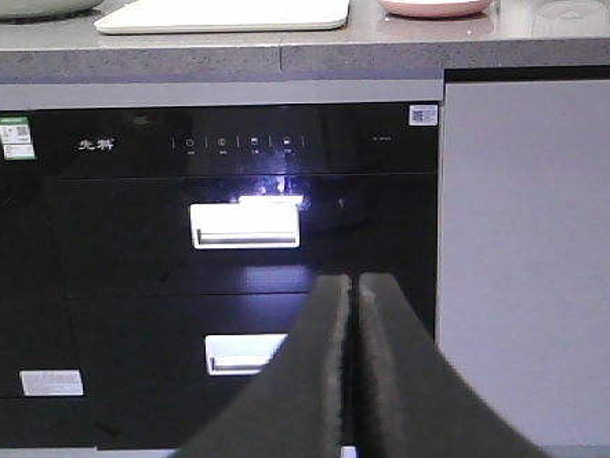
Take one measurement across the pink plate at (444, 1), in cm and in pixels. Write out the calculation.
True size ≈ 17.5 cm
Edge pixels: (377, 1), (490, 1)
Size in the image = 490 - 377 = 113 px
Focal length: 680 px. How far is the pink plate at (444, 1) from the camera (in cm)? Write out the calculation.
Depth = focal length · true size / size in the image = 680 · 17.5 / 113 = 105.3 cm
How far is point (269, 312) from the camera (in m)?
1.102
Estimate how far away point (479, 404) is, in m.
0.079
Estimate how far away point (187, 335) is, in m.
1.122
